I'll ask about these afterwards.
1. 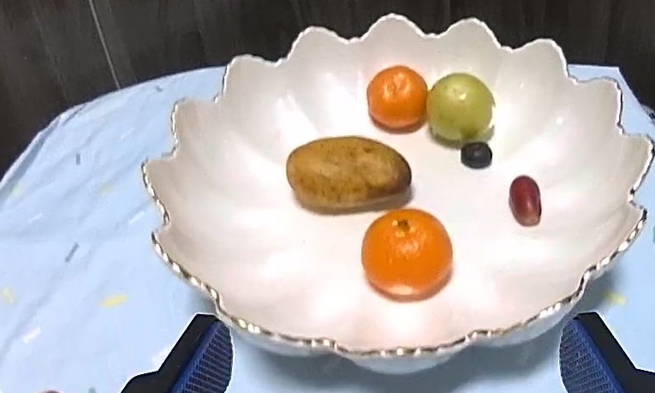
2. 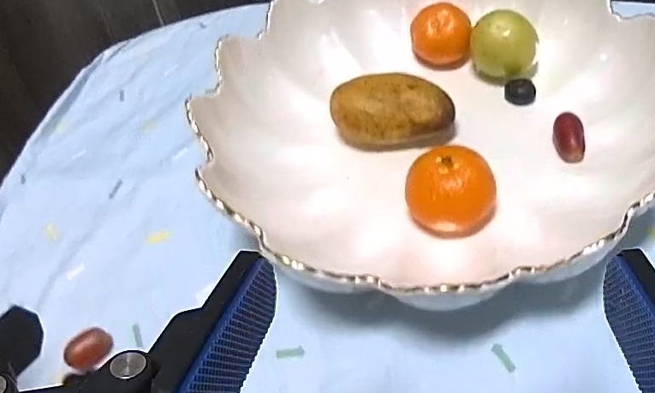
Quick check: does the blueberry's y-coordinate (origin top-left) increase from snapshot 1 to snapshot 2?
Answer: No
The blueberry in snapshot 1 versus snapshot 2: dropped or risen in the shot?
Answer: Dropped
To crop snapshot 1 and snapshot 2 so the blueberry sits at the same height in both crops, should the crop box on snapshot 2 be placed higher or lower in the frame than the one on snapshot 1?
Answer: Higher
